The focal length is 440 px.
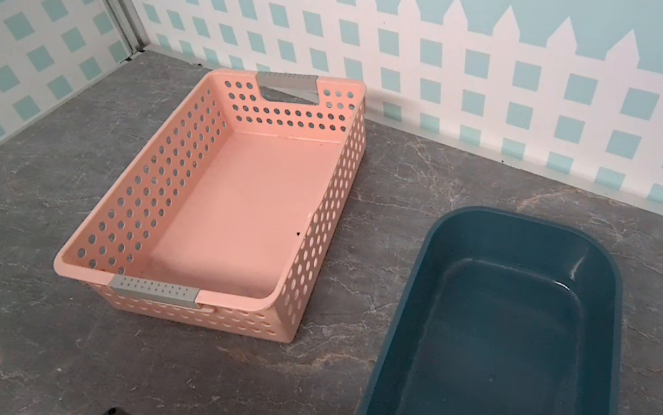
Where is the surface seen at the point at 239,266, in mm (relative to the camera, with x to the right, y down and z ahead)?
(-94, 59, 482)

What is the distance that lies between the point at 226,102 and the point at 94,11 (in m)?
0.401

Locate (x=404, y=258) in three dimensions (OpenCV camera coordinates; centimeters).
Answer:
(7.8, 5.0, 45.2)

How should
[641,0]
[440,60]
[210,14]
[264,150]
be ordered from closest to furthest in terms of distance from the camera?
1. [641,0]
2. [440,60]
3. [264,150]
4. [210,14]

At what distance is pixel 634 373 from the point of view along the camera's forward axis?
0.334m

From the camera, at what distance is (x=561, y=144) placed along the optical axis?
50.1cm

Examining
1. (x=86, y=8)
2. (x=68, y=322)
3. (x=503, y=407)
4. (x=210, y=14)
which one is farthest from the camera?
(x=86, y=8)

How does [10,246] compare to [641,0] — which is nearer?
[641,0]

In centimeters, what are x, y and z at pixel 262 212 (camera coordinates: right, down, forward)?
(-7.6, 0.6, 52.8)

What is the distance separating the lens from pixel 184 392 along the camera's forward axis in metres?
0.406

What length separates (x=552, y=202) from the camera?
466mm

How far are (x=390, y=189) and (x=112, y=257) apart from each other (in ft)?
0.969

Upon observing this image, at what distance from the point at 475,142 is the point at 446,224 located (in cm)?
22.7

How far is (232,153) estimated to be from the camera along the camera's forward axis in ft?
1.984

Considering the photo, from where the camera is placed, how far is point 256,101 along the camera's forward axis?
59.1 centimetres

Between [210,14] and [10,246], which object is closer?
[10,246]

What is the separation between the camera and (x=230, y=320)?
1.331ft

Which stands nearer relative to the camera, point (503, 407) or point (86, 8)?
point (503, 407)

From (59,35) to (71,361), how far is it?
1.888 feet

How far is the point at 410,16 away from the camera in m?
0.527

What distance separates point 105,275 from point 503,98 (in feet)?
1.468

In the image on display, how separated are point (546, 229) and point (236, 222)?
33.6cm

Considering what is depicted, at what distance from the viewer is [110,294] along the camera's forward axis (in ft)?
1.448
